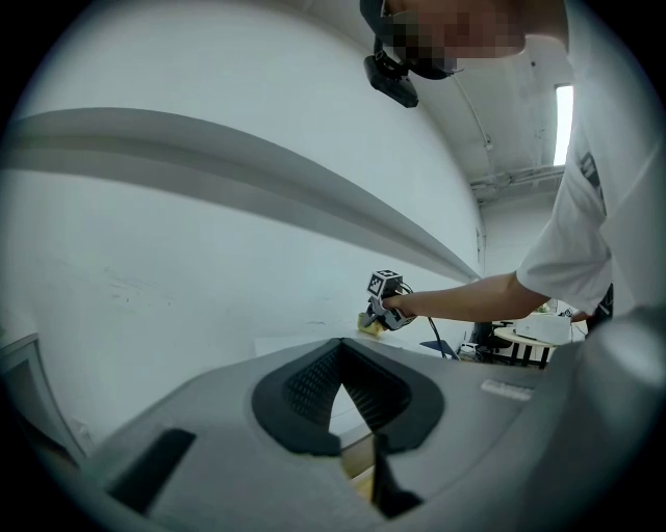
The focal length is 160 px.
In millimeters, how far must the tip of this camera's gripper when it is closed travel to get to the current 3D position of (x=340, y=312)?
554

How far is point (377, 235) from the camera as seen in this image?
78.2 centimetres

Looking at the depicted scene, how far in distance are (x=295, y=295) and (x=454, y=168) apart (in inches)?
82.73

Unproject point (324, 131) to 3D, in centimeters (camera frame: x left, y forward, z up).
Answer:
(3.7, 42.9, 44.3)

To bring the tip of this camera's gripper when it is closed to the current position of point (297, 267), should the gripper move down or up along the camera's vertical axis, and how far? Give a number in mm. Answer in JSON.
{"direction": "up", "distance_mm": 42}

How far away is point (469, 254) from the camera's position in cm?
149.4

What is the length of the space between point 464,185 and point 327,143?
223.0 centimetres

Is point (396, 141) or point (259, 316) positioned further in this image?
point (396, 141)

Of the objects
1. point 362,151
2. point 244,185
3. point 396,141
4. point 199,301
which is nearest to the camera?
point 199,301

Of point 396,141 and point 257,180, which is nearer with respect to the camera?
point 257,180

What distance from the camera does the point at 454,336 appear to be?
1.54m

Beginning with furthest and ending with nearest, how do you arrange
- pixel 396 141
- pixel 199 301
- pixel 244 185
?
pixel 396 141, pixel 244 185, pixel 199 301

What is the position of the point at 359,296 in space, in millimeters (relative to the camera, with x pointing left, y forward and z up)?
(-111, 703, -148)

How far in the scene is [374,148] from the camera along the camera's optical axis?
1.869 ft

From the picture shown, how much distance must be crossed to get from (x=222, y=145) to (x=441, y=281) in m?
1.73

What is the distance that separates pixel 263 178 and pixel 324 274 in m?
0.41

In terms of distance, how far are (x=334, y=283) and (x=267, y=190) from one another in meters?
0.42

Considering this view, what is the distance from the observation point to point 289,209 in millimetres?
527

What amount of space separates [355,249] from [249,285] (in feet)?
1.48

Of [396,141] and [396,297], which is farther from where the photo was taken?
[396,141]

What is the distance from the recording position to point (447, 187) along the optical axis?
112.0 cm

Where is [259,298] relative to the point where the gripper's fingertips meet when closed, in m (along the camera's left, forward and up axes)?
(0.249, 0.357, -0.057)

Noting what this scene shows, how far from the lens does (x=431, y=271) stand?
1.16 metres

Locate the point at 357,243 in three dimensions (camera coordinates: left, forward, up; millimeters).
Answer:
(-100, 702, 94)

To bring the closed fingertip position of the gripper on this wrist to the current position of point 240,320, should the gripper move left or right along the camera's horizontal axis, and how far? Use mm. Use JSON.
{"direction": "left", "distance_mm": 301}

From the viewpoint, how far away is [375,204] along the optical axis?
0.63 metres

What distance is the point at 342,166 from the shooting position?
18.57 inches
